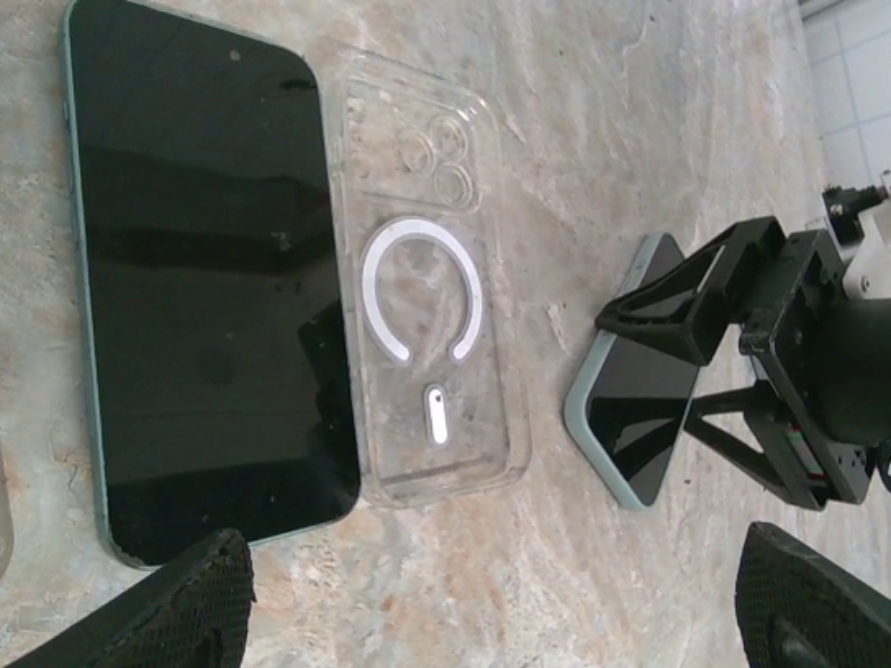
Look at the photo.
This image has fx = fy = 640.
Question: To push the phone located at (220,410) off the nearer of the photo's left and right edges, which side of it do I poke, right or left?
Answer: Right.

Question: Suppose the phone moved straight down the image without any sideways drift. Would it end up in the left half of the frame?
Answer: Yes.

